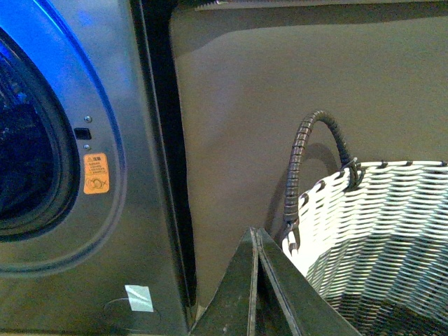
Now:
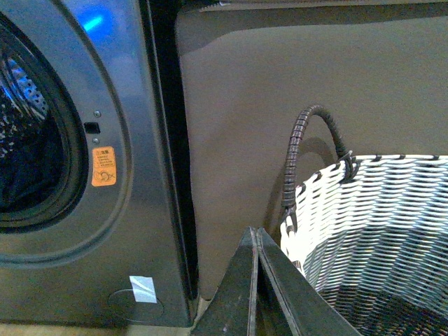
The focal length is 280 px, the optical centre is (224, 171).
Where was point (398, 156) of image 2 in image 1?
[405, 162]
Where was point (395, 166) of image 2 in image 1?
[401, 173]
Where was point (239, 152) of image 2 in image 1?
[238, 158]
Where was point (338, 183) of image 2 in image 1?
[342, 191]
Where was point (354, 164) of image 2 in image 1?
[359, 172]
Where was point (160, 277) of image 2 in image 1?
[156, 286]
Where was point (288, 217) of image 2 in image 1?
[291, 232]
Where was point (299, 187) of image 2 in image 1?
[302, 198]
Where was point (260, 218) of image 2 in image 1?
[261, 224]
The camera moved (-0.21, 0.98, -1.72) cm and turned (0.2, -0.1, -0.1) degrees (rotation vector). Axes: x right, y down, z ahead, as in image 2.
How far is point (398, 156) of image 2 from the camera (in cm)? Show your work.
Match in image 1: (405, 162)
Lens distortion: small
Corrected for the turn = (405, 162) rotated by (-0.2, 0.1, 0.1) degrees = (406, 163)
Disparity in x = 406 − 398 = 8 px, too small to triangulate
Estimated depth ≈ 35.1 cm
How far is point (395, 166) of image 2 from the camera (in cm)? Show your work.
Match in image 1: (401, 173)
Lens distortion: small
Corrected for the turn = (401, 173) rotated by (-0.2, 0.1, 0.1) degrees = (402, 174)
Disparity in y = 174 − 166 = 8 px, too small to triangulate
Estimated depth ≈ 35.4 cm
